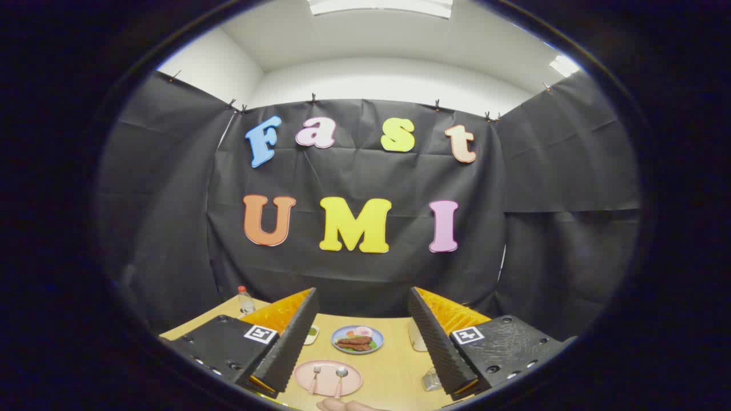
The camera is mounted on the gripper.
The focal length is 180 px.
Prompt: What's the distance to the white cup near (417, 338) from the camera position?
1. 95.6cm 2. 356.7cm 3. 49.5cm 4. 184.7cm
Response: 3

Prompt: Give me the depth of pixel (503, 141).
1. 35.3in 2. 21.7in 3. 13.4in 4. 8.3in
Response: 1

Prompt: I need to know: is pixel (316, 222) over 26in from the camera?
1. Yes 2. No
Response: 1

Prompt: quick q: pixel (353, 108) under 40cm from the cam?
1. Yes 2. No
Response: 2

